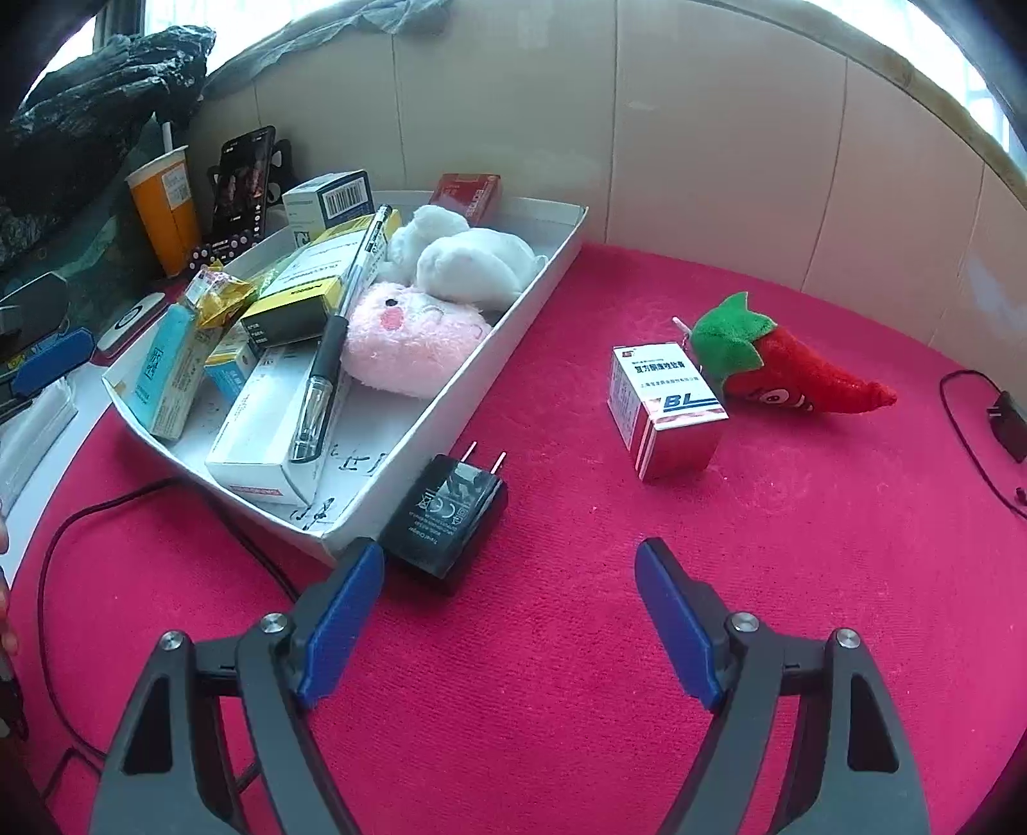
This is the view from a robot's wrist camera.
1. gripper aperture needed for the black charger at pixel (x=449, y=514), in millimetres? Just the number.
31
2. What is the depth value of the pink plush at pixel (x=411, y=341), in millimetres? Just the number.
153
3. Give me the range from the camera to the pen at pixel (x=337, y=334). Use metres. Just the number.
0.151
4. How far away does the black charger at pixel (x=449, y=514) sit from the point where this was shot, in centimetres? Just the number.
12.8
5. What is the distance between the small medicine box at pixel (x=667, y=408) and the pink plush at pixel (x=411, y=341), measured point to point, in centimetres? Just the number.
10.3
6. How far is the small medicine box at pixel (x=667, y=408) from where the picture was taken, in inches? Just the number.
5.4
